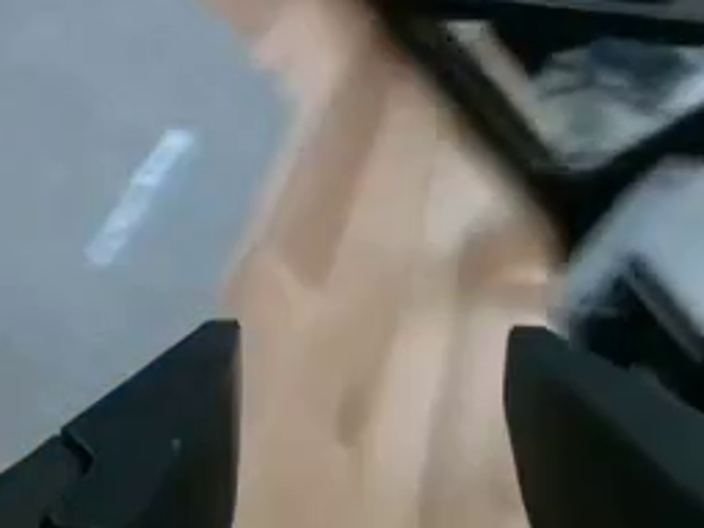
The z-distance from the camera to the spot at (269, 147) is 0.460 meters.
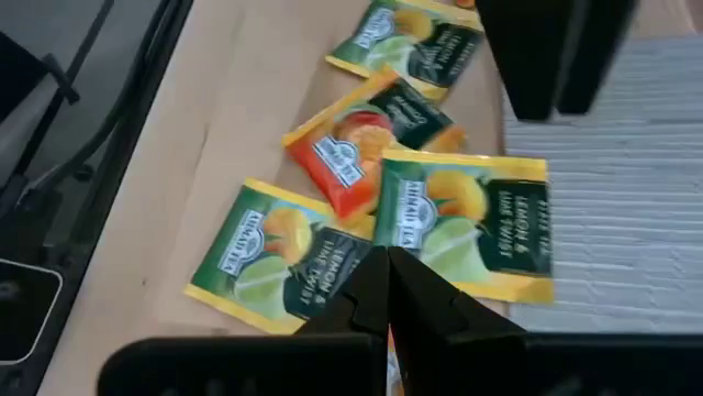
The z-distance from the camera to the spot at (198, 328) is 0.168 meters.
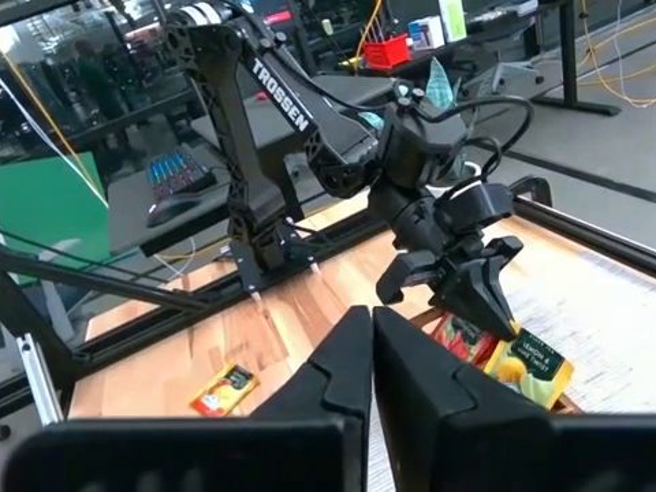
The z-distance from the camera to the spot at (640, 33) is 3.933 meters.
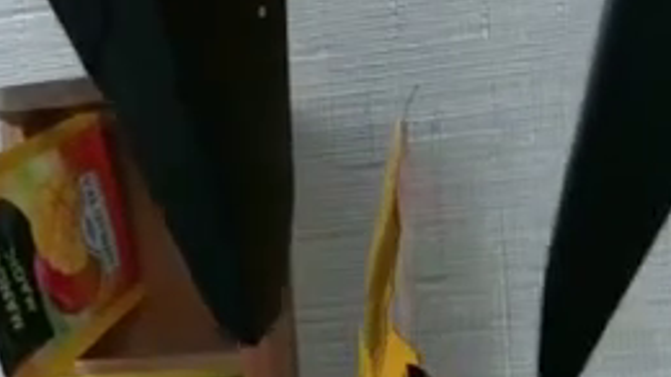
The z-distance from the camera to the spot at (437, 58) is 0.292 meters.
